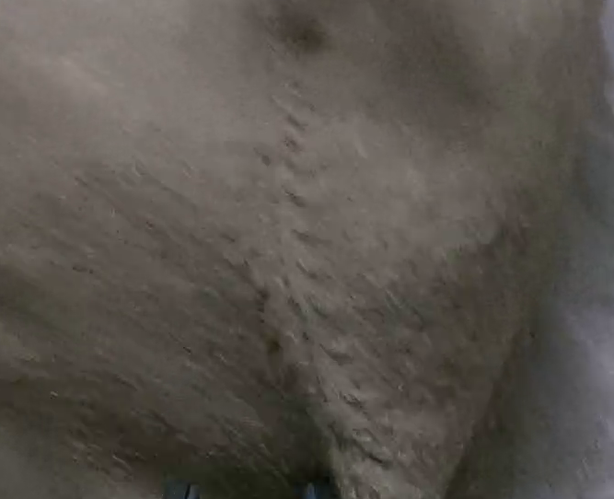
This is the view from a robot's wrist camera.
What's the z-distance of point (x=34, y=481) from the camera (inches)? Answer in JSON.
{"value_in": 5.3}
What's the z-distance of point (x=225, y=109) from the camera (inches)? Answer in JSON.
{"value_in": 5.4}
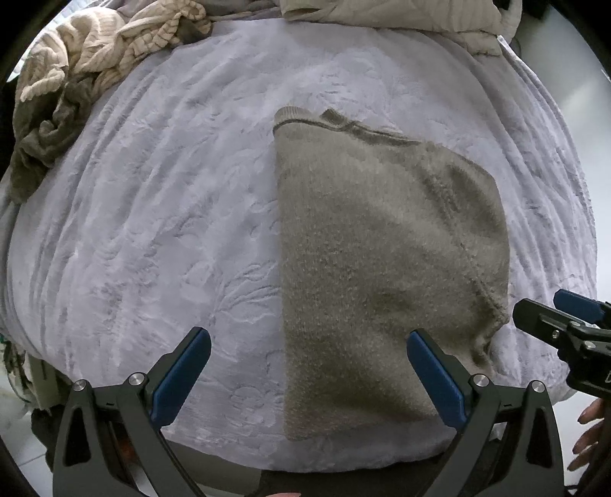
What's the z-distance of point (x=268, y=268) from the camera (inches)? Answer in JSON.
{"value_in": 7.9}
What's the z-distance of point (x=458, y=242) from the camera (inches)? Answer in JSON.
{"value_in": 6.6}
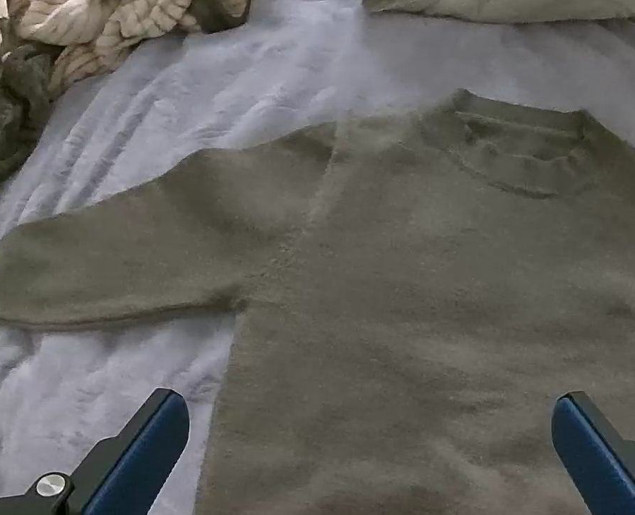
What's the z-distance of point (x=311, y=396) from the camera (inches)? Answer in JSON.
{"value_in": 11.2}
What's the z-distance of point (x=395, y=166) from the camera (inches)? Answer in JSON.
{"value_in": 13.3}
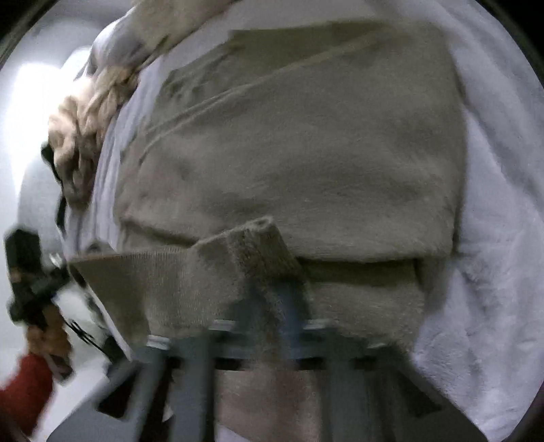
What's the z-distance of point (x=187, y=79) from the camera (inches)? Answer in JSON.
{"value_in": 7.4}
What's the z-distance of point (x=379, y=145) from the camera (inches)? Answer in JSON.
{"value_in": 3.6}
